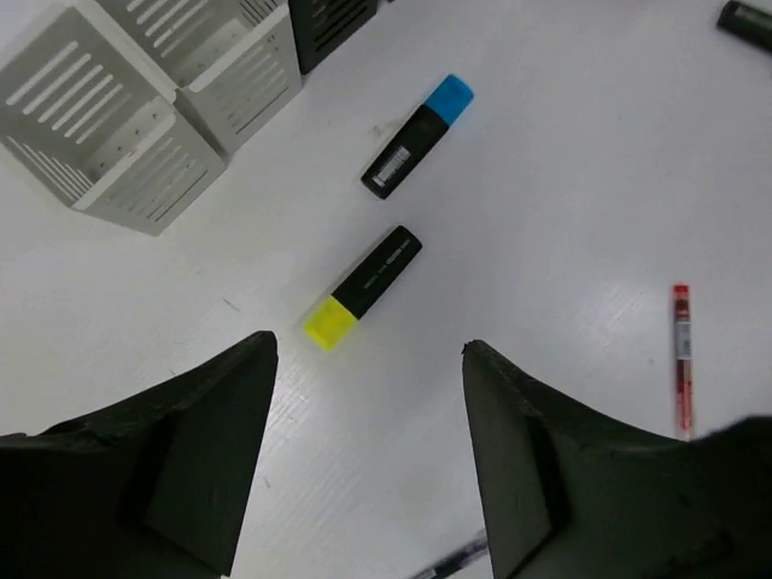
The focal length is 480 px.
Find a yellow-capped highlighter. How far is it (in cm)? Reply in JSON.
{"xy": [355, 296], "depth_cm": 33.8}
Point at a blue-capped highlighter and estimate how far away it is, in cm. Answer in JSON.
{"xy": [443, 107], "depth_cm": 34.7}
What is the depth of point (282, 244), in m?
0.349
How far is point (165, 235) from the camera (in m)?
0.342
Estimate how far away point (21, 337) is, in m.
0.332
